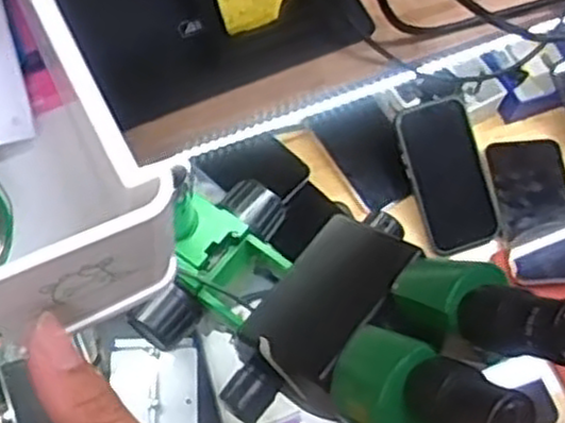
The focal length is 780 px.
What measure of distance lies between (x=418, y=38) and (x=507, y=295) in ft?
0.621

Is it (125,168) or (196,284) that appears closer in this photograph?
(125,168)

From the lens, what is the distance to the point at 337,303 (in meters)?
0.493

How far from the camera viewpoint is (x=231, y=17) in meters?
0.506

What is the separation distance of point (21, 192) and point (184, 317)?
29.9 cm

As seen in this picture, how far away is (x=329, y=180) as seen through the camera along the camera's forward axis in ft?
2.643

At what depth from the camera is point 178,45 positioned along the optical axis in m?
0.521

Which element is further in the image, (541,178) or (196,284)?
(541,178)

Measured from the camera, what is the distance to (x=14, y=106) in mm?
288

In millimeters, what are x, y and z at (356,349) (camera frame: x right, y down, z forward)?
(43, 82, 466)

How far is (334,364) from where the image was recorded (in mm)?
470

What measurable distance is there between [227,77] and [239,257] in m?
0.141

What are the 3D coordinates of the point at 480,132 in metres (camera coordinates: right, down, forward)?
(0.207, -0.082, 0.868)

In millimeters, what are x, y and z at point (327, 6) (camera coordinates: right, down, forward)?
(27, -130, 519)

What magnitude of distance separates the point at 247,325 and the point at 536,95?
0.473 meters

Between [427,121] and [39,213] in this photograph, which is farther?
[427,121]

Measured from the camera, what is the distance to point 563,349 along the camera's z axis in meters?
0.414

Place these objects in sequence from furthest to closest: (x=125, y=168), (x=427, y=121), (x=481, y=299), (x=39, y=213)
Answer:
(x=427, y=121) → (x=481, y=299) → (x=39, y=213) → (x=125, y=168)

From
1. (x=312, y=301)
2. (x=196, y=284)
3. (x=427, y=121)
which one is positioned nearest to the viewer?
(x=312, y=301)

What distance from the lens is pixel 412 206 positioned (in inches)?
31.86

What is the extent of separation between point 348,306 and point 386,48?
0.176 m

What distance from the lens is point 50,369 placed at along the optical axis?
0.222 m
